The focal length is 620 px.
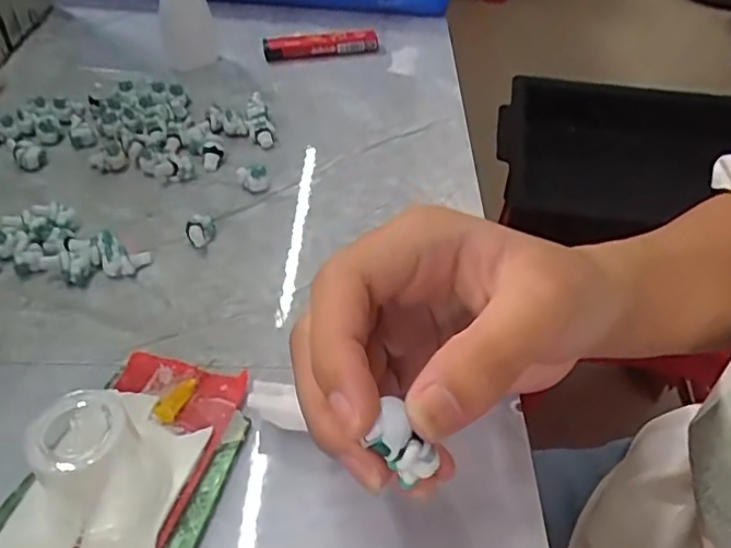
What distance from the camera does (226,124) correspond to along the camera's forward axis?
0.35 meters

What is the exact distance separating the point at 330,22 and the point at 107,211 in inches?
10.38

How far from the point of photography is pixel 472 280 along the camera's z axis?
0.627 ft

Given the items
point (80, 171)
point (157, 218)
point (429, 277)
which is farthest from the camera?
point (80, 171)

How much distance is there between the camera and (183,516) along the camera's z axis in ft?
0.64

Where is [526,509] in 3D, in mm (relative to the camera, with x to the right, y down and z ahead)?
(52, 76, 202)

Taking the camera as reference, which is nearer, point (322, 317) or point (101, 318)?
point (322, 317)

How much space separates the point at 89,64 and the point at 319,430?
45.8 centimetres

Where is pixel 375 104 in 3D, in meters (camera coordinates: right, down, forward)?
(0.006, -0.106, 0.386)

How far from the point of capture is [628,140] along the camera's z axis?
2.959 ft

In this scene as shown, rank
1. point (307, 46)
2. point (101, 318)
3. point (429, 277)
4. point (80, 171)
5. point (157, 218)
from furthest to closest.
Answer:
point (307, 46)
point (80, 171)
point (157, 218)
point (101, 318)
point (429, 277)

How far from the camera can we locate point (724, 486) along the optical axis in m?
0.23

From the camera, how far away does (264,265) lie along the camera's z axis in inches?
11.01

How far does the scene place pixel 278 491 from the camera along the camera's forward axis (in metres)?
0.20

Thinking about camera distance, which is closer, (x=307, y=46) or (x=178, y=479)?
(x=178, y=479)

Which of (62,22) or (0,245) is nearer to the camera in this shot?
(0,245)

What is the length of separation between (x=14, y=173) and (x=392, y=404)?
26.6 cm

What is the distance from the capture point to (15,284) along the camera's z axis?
0.27m

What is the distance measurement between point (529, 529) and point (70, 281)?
0.678 ft

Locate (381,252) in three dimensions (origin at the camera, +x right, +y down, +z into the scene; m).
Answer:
(0.005, -0.006, 0.177)

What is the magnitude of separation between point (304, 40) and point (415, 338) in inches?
11.30

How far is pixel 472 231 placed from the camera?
0.627 feet

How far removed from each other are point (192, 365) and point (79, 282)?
74mm
